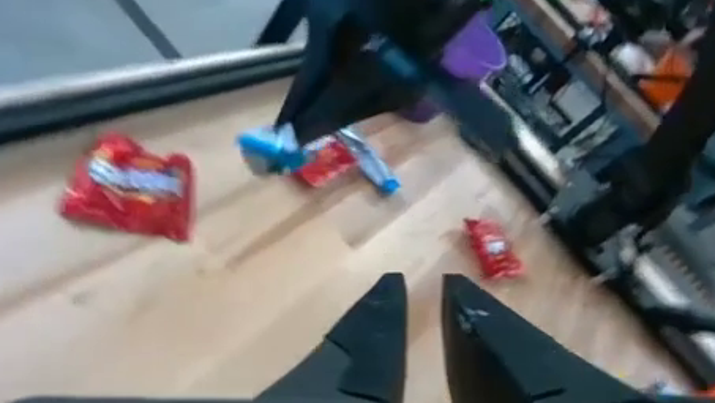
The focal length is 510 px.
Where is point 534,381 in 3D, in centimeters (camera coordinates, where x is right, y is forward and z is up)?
(2.2, 6.2, -2.2)

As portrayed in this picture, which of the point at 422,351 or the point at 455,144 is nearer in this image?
the point at 422,351

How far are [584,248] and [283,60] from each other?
45.2cm

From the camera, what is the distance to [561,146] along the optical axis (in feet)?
9.455

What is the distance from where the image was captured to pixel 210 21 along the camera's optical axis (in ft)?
6.690

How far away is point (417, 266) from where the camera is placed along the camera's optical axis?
47.8 centimetres

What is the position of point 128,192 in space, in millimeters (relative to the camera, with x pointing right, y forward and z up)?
(-149, 340, 6)

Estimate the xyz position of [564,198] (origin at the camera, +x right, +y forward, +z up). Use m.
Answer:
(0.291, 0.704, 0.004)

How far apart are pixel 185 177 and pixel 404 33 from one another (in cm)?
19.8

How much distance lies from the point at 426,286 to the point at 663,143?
31.7 cm

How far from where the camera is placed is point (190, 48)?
6.131 ft

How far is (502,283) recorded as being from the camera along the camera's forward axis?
1.767ft

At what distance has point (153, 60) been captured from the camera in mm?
1720

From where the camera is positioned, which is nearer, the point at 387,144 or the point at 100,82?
the point at 100,82

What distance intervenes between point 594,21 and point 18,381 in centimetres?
178.9

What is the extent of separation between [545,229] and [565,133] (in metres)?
2.618

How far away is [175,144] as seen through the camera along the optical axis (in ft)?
1.314

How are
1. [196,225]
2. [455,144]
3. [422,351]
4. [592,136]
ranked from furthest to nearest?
1. [592,136]
2. [455,144]
3. [422,351]
4. [196,225]

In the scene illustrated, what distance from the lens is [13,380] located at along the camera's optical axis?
254 mm

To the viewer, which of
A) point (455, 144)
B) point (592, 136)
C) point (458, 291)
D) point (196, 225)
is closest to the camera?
point (458, 291)

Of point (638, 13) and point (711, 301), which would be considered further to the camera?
point (711, 301)

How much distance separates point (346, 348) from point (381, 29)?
0.212 meters

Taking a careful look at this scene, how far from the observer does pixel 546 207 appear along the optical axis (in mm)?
684
